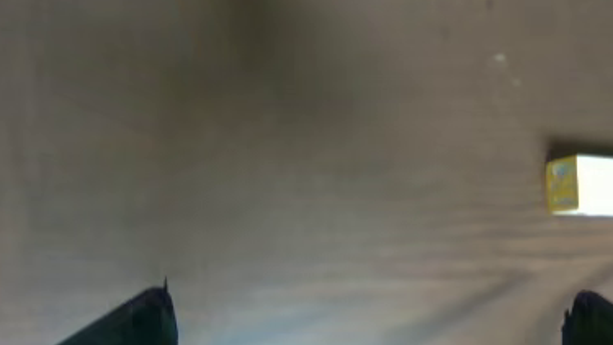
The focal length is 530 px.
Taking depth into account, the surface at (370, 296) and the surface at (293, 308) are 4 cm apart.
The distance between the camera and the surface at (293, 308) comes out to 27 cm.
The image puts the surface at (291, 71) at a depth of 28 cm.
The image puts the surface at (178, 15) at a depth of 28 cm.
The scene depth at the surface at (5, 206) is 25 cm.
